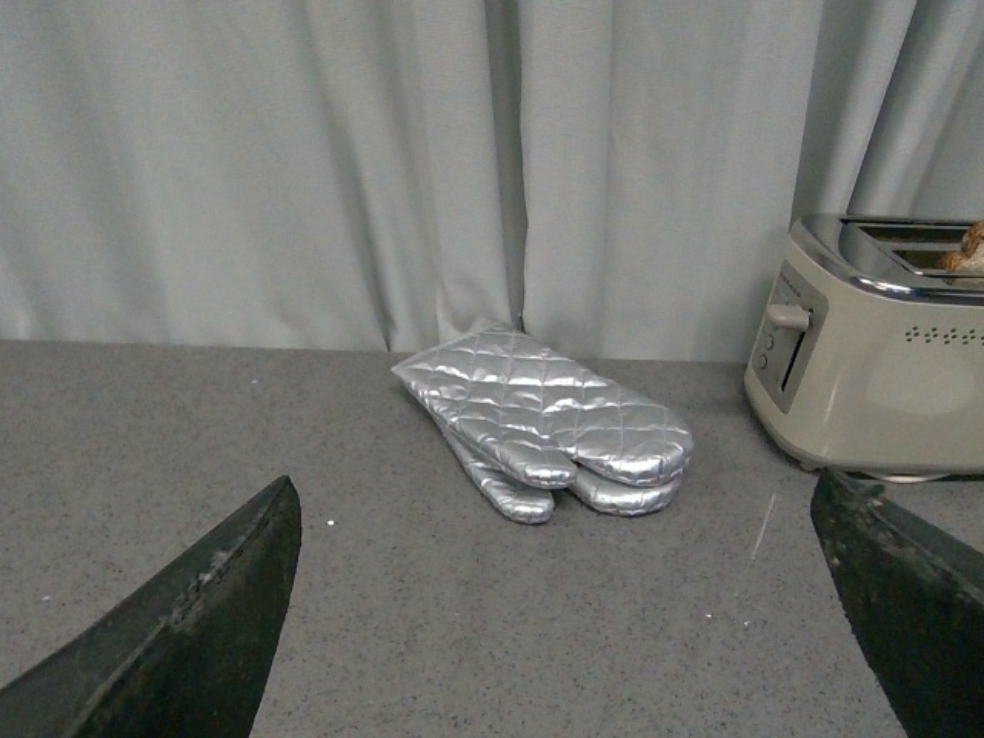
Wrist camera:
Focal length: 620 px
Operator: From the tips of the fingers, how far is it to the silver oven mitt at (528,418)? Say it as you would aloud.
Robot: forty-four centimetres
